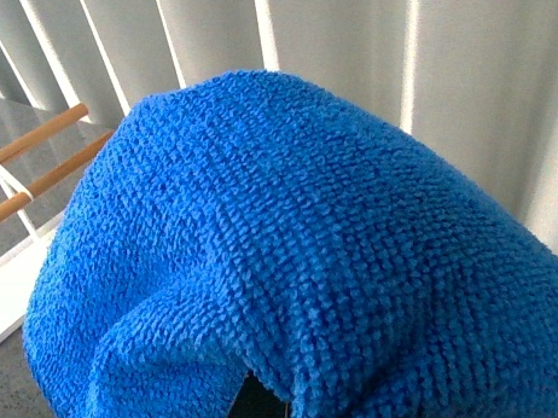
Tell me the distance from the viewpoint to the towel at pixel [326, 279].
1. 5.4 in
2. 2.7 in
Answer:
2.
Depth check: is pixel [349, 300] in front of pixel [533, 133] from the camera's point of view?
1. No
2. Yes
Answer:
2.
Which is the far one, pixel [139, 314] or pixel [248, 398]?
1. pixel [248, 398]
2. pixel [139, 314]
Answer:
2.
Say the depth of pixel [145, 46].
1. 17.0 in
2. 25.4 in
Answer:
2.
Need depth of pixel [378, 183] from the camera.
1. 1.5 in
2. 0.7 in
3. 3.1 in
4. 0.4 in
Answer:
3.
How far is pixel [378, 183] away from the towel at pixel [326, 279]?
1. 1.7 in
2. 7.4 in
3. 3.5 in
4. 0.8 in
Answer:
4.
